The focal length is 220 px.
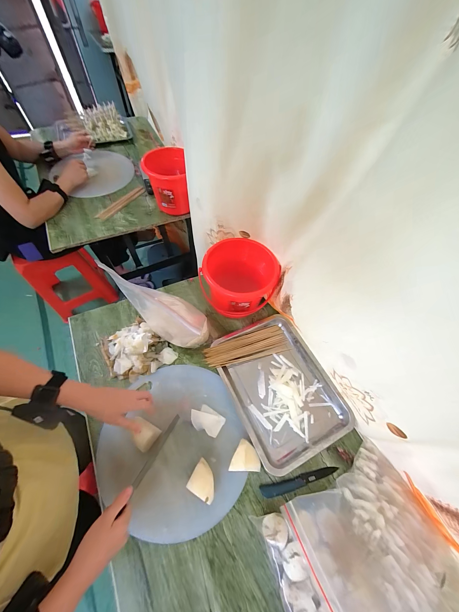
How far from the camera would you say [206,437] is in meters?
0.50

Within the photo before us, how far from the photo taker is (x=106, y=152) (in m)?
1.14

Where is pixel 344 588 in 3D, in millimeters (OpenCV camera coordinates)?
(189, 464, 335)

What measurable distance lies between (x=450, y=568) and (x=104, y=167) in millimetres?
1708

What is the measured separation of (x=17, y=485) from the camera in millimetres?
309

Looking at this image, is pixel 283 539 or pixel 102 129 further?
pixel 102 129

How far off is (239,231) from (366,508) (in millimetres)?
682

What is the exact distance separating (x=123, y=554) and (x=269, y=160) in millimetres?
811

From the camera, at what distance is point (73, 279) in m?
1.60

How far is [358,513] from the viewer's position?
0.40 m

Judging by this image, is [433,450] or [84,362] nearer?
[433,450]

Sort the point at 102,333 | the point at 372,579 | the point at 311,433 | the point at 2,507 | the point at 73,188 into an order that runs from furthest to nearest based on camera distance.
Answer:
the point at 73,188 > the point at 102,333 > the point at 311,433 > the point at 372,579 > the point at 2,507

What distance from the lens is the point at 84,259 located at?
1.27 metres

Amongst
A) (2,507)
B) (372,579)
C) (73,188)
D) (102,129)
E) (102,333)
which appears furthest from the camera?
(102,129)

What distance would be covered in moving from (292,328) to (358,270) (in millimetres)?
300

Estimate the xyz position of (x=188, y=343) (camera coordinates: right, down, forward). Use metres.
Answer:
(-0.098, 0.092, 0.519)

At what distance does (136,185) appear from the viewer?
1.01 metres

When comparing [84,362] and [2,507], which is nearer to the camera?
[2,507]

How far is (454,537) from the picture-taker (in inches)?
15.42

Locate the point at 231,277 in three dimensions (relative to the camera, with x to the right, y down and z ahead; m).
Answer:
(0.007, -0.089, 0.716)

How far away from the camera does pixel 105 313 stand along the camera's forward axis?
2.179 ft

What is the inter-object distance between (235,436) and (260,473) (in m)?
0.10

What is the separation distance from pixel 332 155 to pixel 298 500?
1.990 ft
